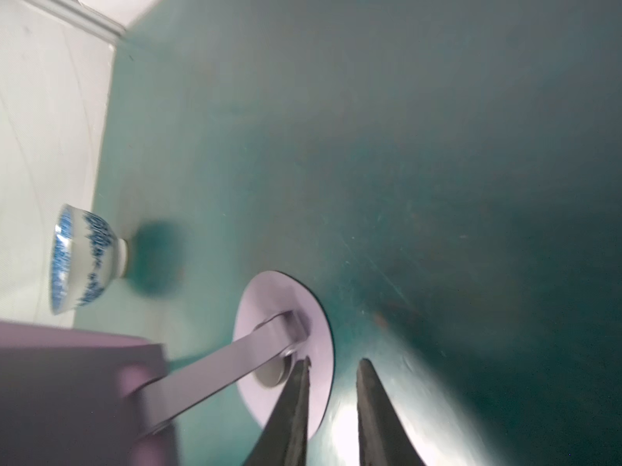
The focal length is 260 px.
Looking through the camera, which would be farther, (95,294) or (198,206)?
(95,294)

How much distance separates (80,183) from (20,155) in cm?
8.0

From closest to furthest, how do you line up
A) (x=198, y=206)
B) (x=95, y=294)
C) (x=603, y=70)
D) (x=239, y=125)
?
(x=603, y=70), (x=239, y=125), (x=198, y=206), (x=95, y=294)

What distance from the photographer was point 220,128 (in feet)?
0.759

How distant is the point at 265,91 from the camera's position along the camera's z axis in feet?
0.634

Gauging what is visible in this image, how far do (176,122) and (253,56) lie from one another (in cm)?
13.7

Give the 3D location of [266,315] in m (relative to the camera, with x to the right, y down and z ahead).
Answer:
(-0.027, 0.047, 0.166)

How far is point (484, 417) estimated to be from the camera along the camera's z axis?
0.088 m

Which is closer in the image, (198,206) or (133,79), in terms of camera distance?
(198,206)

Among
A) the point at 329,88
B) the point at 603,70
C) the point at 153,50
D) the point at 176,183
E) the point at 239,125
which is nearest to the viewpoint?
the point at 603,70

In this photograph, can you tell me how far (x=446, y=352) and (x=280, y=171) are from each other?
132 millimetres

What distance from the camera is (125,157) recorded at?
0.416 metres

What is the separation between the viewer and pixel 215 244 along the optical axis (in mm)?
219

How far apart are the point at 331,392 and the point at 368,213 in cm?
8.5

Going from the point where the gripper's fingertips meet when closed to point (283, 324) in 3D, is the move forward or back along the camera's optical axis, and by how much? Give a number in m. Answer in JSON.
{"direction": "forward", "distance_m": 0.045}

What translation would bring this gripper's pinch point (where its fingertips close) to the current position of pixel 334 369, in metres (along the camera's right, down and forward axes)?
(0.005, 0.015, 0.035)

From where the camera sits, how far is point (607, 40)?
75 millimetres

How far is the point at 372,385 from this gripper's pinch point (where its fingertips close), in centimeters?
2.0

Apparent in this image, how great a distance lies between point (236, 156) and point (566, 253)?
0.202 m

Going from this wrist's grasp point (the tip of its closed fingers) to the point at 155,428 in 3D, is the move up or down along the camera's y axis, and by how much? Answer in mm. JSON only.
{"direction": "down", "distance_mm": 22}

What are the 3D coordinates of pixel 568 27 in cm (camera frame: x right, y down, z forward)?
(8.7, -6.5, 8.1)

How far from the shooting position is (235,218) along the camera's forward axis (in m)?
0.203

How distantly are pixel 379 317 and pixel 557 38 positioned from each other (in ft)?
0.384

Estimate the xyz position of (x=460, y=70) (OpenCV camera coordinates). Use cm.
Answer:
(6.2, -6.3, 10.4)

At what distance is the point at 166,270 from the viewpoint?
276mm

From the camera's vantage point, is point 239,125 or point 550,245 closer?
point 550,245

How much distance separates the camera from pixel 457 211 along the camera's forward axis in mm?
100
